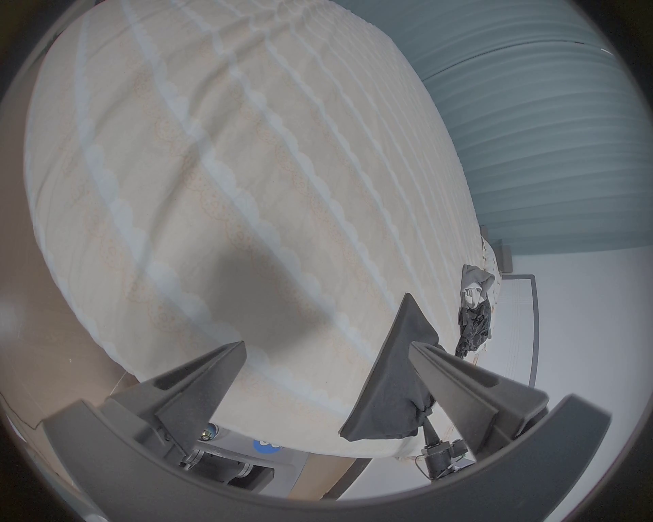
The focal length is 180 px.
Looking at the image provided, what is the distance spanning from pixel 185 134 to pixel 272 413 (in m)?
0.241

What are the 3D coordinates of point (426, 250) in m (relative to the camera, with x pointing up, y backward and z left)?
(0.020, -0.325, -0.204)

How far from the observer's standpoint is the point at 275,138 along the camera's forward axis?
14.2 centimetres

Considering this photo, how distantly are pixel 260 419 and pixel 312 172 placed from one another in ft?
0.777

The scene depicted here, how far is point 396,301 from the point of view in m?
0.247

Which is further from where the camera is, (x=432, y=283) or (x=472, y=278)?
(x=472, y=278)

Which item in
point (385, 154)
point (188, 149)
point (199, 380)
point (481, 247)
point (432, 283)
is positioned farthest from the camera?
point (481, 247)

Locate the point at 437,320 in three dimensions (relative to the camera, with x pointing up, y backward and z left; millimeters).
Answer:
(-141, -361, -265)

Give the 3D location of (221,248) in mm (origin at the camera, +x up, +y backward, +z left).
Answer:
(9, -113, 72)

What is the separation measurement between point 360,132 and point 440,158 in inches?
19.19

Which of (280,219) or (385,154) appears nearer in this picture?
(280,219)

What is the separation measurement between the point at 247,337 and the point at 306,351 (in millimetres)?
58

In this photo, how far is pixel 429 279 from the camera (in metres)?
0.329

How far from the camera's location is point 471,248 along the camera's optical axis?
0.717 meters

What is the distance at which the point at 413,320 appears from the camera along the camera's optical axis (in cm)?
25.5

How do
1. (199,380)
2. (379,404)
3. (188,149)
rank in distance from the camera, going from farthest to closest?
1. (379,404)
2. (188,149)
3. (199,380)

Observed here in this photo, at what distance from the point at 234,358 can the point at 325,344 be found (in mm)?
103

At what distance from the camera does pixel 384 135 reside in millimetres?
260

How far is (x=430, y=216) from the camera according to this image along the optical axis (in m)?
0.352

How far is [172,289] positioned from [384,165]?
30.0cm

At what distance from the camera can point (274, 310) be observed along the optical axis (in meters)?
0.135

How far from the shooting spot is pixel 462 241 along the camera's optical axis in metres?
0.575
